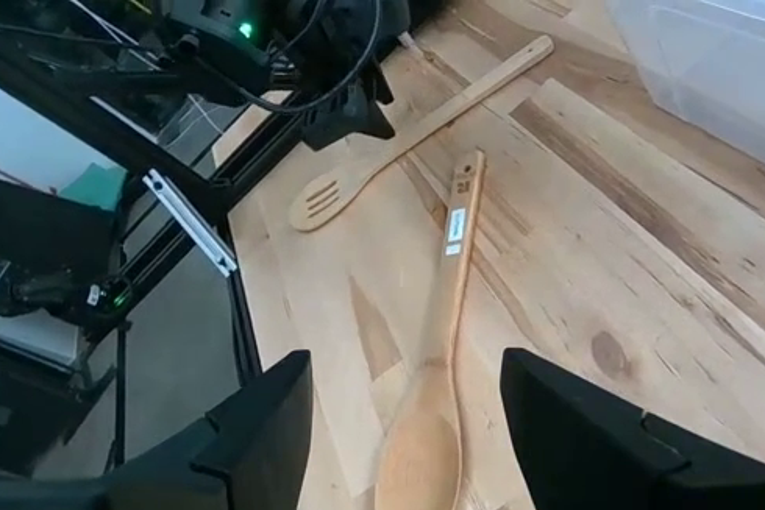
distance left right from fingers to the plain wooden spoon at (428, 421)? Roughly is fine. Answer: right: 3 cm
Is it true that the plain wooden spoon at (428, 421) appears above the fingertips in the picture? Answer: no
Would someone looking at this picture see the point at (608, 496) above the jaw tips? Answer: no
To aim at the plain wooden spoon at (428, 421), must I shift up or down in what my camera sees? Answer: down
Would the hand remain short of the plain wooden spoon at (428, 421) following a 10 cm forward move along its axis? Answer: yes
